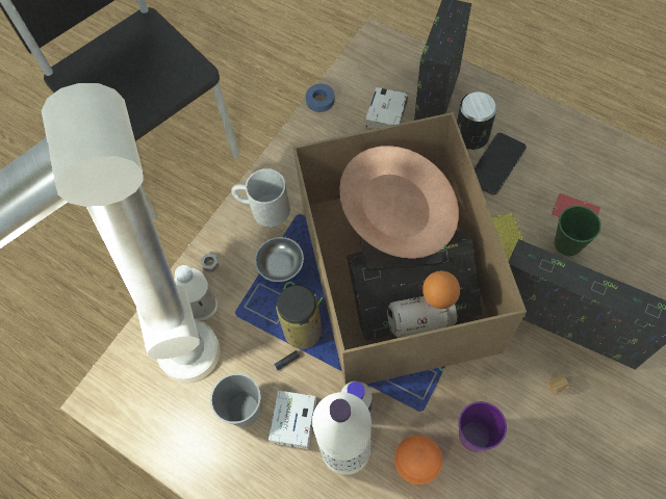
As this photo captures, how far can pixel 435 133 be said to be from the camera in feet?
4.47

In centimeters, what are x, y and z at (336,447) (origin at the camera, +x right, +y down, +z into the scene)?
(0.5, 29.0, 105.0)

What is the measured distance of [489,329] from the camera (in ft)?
3.90

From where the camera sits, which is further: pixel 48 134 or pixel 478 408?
pixel 478 408

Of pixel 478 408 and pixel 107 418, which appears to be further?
pixel 107 418

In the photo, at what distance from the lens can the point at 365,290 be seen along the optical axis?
50.68 inches

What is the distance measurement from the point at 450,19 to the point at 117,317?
154.1 cm

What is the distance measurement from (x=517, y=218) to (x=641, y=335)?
1.185 feet

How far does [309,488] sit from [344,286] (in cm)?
38.5

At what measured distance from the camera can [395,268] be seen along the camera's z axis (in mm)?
1281

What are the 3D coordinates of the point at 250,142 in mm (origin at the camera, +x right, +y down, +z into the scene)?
(-311, -402, 2697)

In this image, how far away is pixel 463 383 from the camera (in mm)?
1325

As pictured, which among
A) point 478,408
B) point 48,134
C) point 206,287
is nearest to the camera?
point 48,134

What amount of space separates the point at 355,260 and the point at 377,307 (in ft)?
0.31

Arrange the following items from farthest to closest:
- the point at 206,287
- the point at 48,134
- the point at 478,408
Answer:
the point at 206,287 → the point at 478,408 → the point at 48,134

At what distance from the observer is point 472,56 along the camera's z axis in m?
2.83

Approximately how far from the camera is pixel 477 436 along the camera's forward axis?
4.197 ft

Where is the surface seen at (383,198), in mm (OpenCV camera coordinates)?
(90, -92, 1288)

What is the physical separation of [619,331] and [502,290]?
0.674 ft

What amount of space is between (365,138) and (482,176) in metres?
0.31

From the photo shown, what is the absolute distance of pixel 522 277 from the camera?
1.23 metres

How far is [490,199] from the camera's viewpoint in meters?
1.49
